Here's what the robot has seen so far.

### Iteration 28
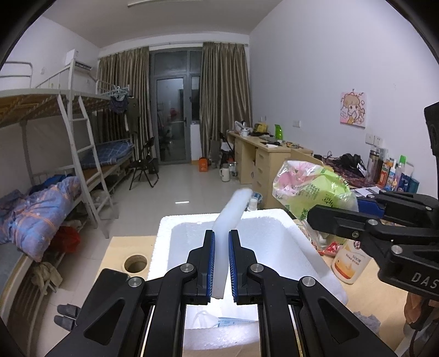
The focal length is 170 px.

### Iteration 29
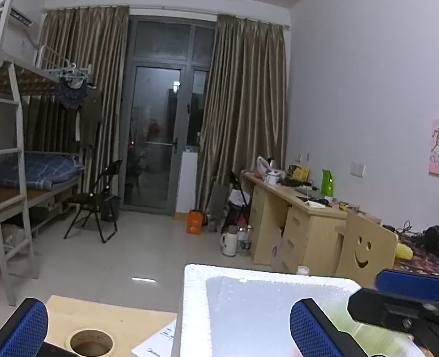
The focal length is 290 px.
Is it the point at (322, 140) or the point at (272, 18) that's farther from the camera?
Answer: The point at (272, 18).
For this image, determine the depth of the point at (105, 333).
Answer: 1.1 ft.
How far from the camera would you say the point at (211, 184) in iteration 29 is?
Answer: 11.4 ft.
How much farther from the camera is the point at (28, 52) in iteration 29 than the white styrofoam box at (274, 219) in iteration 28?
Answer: 8.7 ft.
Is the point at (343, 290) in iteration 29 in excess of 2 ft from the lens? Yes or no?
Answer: No.
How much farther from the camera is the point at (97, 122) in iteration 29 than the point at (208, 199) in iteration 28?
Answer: 3.2 ft.
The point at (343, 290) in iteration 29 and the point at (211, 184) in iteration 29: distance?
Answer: 10.6 ft.
